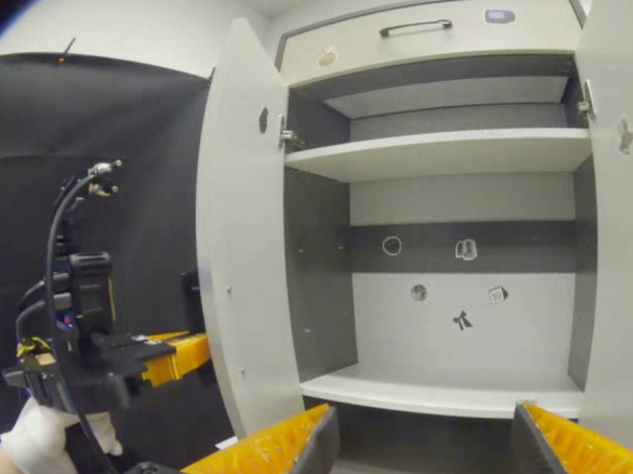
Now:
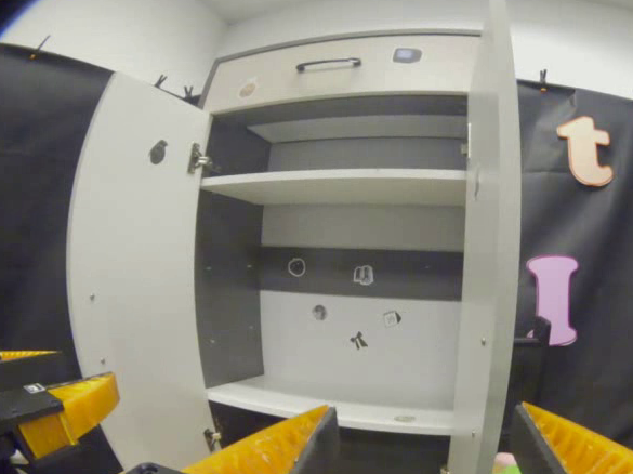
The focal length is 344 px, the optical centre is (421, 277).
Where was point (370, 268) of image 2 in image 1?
[473, 242]
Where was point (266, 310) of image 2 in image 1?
[360, 293]
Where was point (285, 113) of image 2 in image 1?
[369, 81]
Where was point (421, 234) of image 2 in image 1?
[526, 203]
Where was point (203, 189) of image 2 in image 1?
[289, 166]
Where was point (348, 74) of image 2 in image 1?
[440, 36]
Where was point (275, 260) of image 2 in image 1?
[366, 240]
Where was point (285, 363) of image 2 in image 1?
[381, 349]
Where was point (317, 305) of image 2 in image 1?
[416, 285]
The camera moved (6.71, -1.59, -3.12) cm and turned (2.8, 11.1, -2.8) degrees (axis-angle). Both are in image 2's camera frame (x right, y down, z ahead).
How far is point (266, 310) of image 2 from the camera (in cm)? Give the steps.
Same point in image 1: (360, 293)
Lens distortion: too large to triangulate
Depth by eye ~ 60.8 cm
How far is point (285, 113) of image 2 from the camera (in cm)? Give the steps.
Same point in image 1: (369, 81)
Lens distortion: too large to triangulate
Depth by eye ~ 40.9 cm
